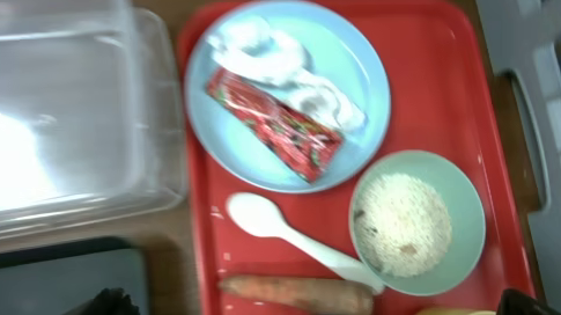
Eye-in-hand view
With the gripper as reference, the plate located at (345, 59) sits to the right.
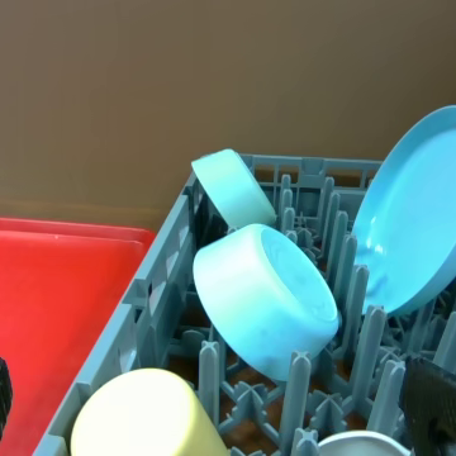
With the gripper as reference, the red serving tray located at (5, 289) sits to the left.
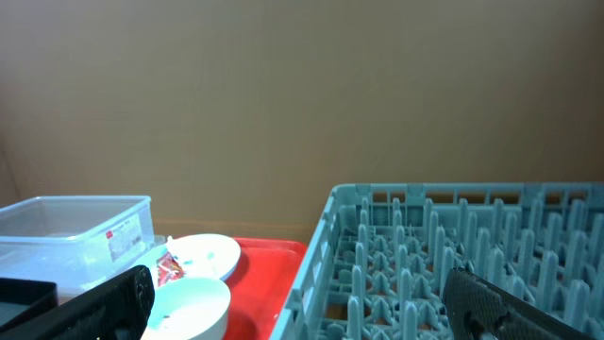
With the gripper as reference, the red tray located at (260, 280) sits to the left.
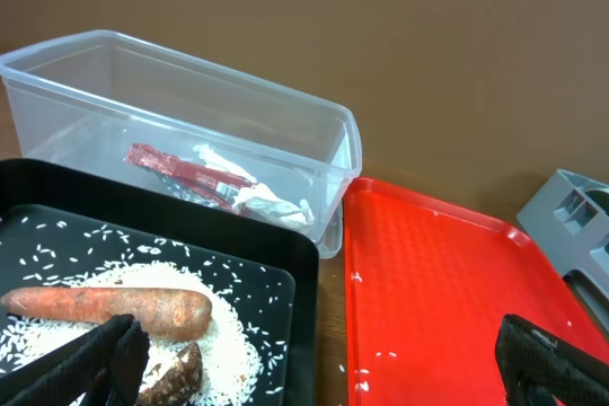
With the gripper as reference, the black tray located at (36, 191) sits to the left.
